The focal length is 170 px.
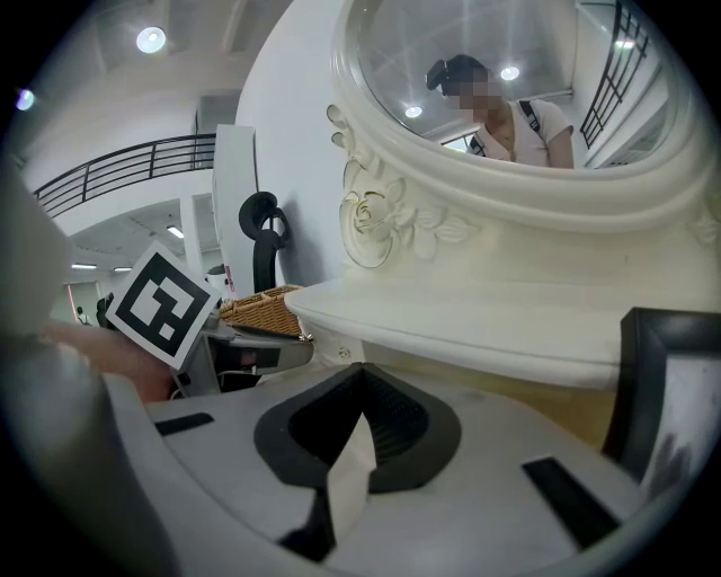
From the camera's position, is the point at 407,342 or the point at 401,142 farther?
the point at 401,142

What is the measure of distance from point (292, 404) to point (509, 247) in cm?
20.1

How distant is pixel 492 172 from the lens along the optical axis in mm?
111

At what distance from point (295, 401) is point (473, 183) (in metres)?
0.20

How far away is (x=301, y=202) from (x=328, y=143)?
216 mm

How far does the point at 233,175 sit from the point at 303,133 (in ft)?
2.65

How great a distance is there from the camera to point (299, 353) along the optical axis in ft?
0.54

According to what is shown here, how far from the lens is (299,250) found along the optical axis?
0.59 meters

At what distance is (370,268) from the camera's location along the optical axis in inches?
10.80

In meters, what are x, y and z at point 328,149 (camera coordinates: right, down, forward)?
(-0.080, -0.319, 0.338)

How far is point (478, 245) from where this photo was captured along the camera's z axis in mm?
152

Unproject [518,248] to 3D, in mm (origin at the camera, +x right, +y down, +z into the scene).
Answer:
(145, -33, 123)

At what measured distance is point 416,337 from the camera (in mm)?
93

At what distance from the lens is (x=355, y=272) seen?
0.30 metres

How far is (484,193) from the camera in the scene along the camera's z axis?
0.402ft

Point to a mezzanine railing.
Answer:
[136, 159]

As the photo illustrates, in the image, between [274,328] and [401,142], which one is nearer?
[401,142]

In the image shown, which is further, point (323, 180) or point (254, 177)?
point (254, 177)
